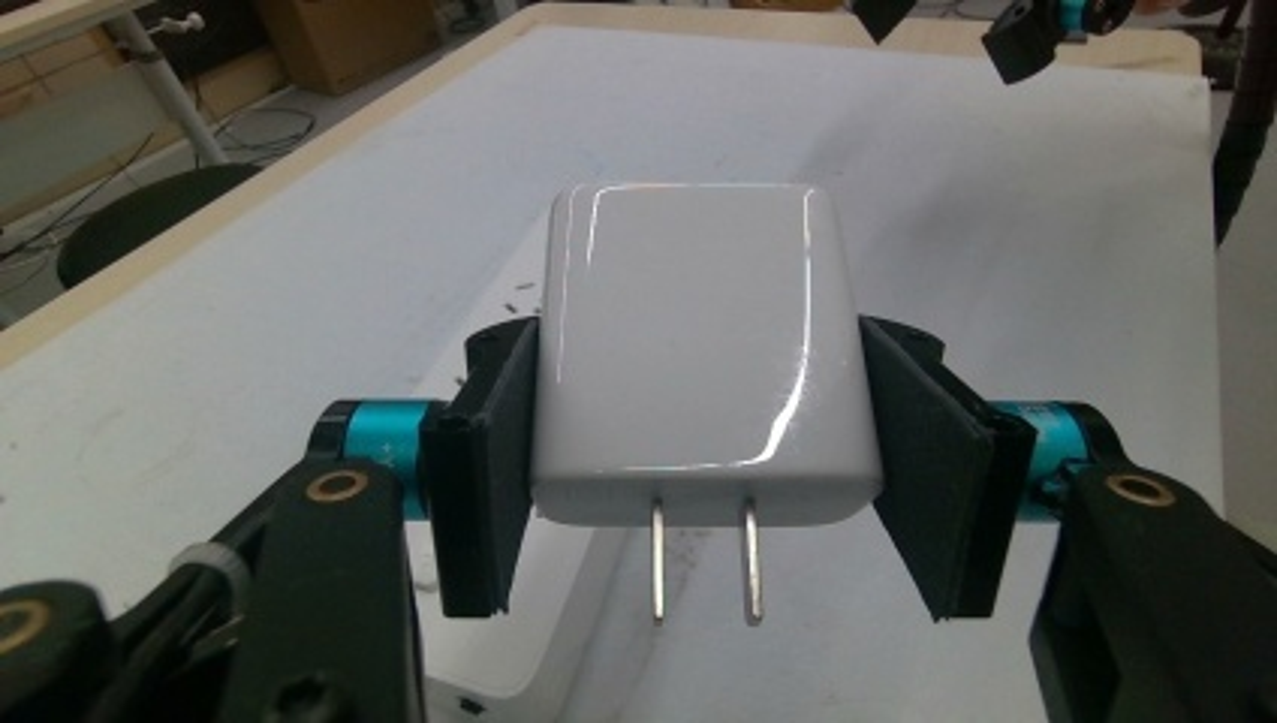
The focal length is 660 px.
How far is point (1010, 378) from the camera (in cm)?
24.9
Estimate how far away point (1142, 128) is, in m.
0.360
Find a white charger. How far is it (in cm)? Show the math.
Pixel: (706, 414)
Opposite edges: (537, 403), (868, 403)
Size in the image = 868 - 537 = 331 px
True size ≈ 4.2 cm
Depth = focal length · true size / size in the image = 660 · 4.2 / 331 = 8.4 cm
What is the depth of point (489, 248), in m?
0.353
